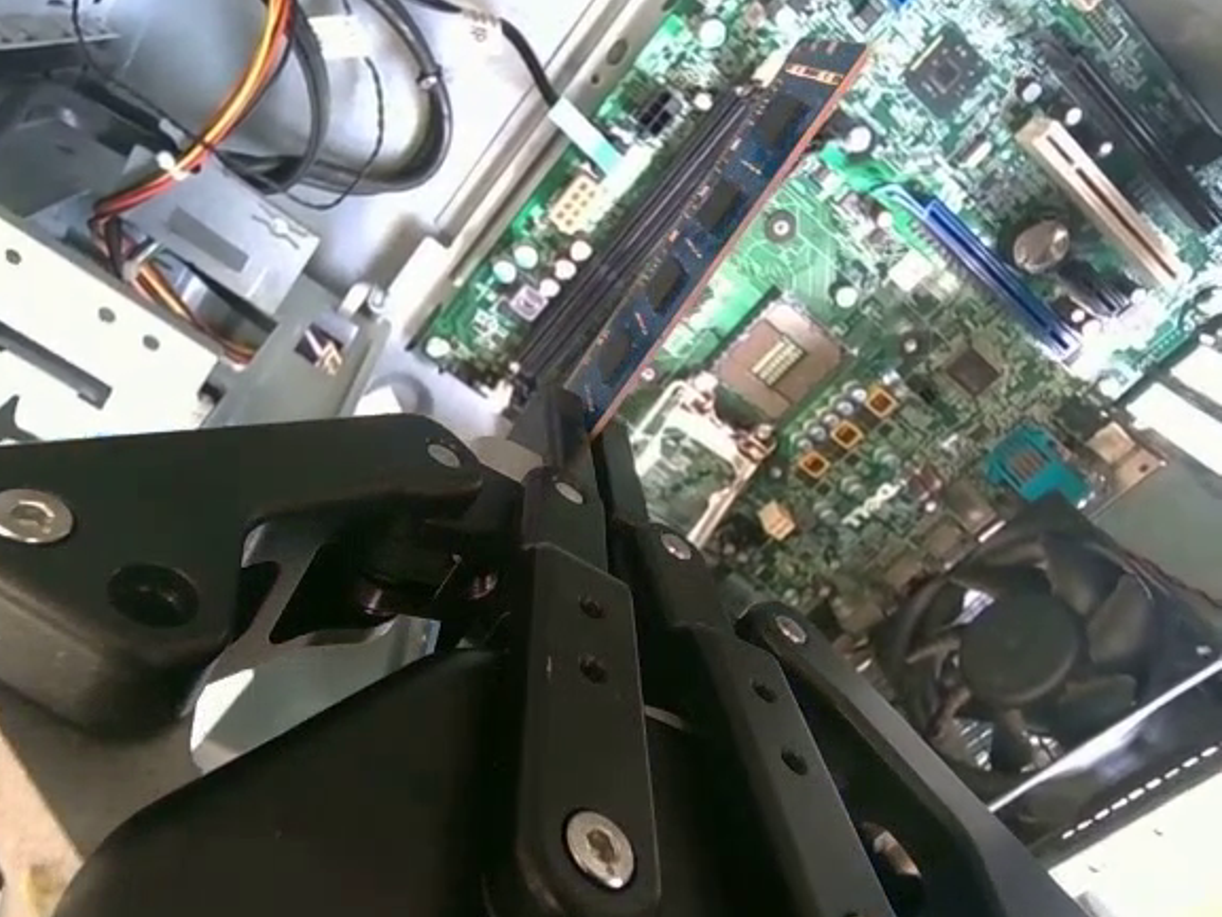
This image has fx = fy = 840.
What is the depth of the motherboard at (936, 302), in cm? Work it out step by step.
True size ≈ 25.4 cm
Edges: (629, 72), (1157, 468)
Apparent size = √((1157 − 629)² + (468 − 72)²) = 660 px
Depth = focal length × true size ÷ apparent size = 840 × 25.4 ÷ 660 = 32.3 cm
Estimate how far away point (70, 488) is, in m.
0.073
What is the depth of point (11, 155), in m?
0.231
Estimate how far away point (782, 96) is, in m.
0.145
